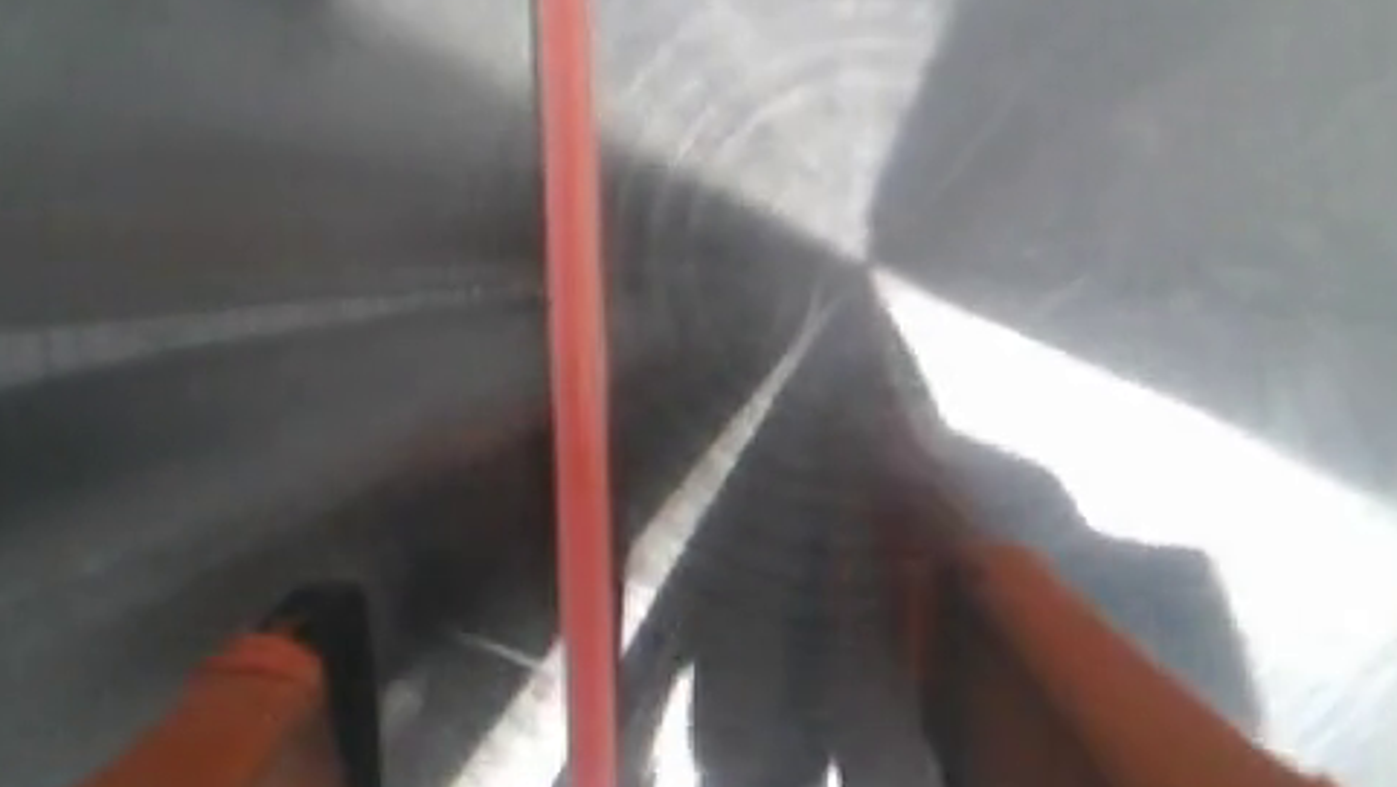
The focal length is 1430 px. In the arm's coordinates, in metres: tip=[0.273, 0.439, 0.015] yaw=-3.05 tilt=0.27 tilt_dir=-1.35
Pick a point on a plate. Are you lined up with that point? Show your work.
Plate: pixel (1113, 7)
Going straight down, the gripper lands at: (663, 618)
Error right in the picture ≈ 0.042 m
Error up in the picture ≈ 0.060 m
Picture right, in the arm's axes = (cos(yaw), sin(yaw)) = (cos(-3.05), sin(-3.05)) = (-0.996, -0.091)
Picture up, in the arm's axes = (-sin(yaw), cos(yaw)) = (0.091, -0.996)
Move = error right · picture right + error up · picture up = 0.042 · (-0.996, -0.091) + 0.060 · (0.091, -0.996) = (-0.036, -0.064) m
Goal = tip + move = (0.273, 0.439) + (-0.036, -0.064) = (0.237, 0.375) m
Length of the move = √((-0.036)² + (-0.064)²) = 0.073 m
Lined up (within 0.02 m)? 0.073 ≥ 0.02, so no
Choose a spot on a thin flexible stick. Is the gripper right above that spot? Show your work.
Thin flexible stick: pixel (567, 239)
Going straight down, the gripper lands at: (663, 618)
Error right in the picture ≈ -0.010 m
Error up in the picture ≈ 0.037 m
Picture right, in the arm's axes = (cos(yaw), sin(yaw)) = (cos(-3.05), sin(-3.05)) = (-0.996, -0.091)
Picture up, in the arm's axes = (-sin(yaw), cos(yaw)) = (0.091, -0.996)
Move = error right · picture right + error up · picture up = -0.010 · (-0.996, -0.091) + 0.037 · (0.091, -0.996) = (0.013, -0.036) m
Goal = tip + move = (0.273, 0.439) + (0.013, -0.036) = (0.286, 0.403) m
Length of the move = √(0.013² + (-0.036)²) = 0.038 m
Lined up (within 0.02 m)? 0.038 ≥ 0.02, so no
